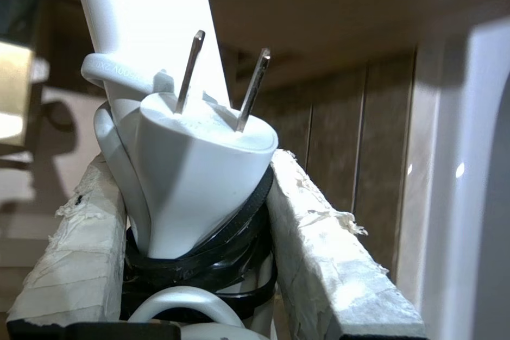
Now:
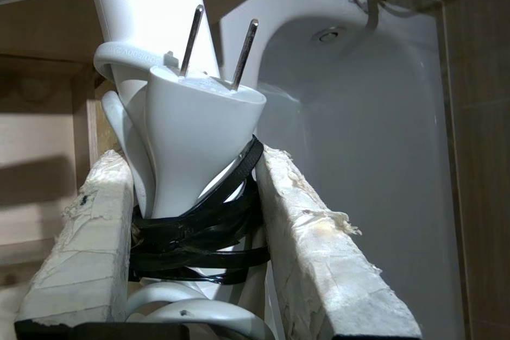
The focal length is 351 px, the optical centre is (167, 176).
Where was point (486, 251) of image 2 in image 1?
out of view
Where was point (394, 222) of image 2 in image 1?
out of view
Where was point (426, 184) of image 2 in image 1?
out of view
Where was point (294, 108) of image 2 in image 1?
hidden
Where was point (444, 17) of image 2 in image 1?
out of view
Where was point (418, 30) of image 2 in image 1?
out of view
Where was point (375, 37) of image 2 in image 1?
out of view
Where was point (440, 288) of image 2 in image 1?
out of view
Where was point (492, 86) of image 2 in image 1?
out of view
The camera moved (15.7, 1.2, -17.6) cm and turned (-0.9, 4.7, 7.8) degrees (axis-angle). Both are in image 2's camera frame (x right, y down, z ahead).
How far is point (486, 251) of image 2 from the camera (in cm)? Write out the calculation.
Match in image 1: out of view, so can't triangulate
Estimated depth ≈ 94.4 cm
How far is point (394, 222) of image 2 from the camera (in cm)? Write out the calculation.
Match in image 1: out of view, so can't triangulate
Estimated depth ≈ 98.2 cm
